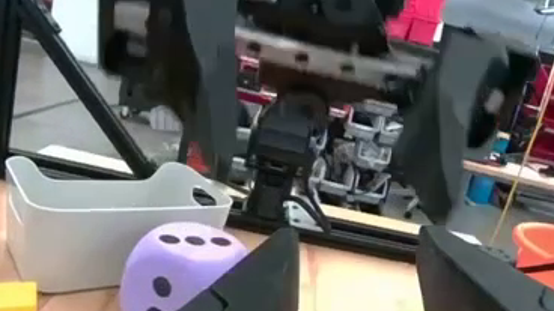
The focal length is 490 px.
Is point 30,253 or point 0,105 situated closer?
point 30,253

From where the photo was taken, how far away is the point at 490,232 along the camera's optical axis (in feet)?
11.198

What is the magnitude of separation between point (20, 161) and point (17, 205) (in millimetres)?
74

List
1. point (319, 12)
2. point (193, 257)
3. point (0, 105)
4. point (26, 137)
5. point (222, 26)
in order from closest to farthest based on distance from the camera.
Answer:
point (222, 26) → point (319, 12) → point (193, 257) → point (0, 105) → point (26, 137)

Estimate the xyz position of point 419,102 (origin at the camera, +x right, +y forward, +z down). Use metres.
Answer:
(0.059, 0.197, -0.022)

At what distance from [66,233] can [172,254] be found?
98mm

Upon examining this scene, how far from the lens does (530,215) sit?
3913 mm

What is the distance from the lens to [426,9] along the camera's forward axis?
215.0 cm

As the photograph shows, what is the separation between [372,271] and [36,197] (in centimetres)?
39.5

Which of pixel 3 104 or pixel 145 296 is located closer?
pixel 145 296

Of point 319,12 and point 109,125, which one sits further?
point 109,125

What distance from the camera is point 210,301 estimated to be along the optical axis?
7.0 cm

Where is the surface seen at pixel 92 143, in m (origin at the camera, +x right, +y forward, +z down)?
(-1.236, 3.368, -0.080)

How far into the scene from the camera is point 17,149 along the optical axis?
2.217 feet

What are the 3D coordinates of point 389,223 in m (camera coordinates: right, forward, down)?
(0.184, 0.782, 0.111)

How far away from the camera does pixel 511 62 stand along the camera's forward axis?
0.654 ft

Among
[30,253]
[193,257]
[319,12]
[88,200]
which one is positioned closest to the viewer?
[319,12]

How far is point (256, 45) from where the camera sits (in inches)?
7.86

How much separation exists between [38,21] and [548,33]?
5.208 m

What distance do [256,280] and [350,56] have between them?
0.146 m

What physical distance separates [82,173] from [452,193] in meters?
0.614

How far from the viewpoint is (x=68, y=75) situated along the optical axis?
61.3 centimetres

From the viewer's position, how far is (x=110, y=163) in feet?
2.432
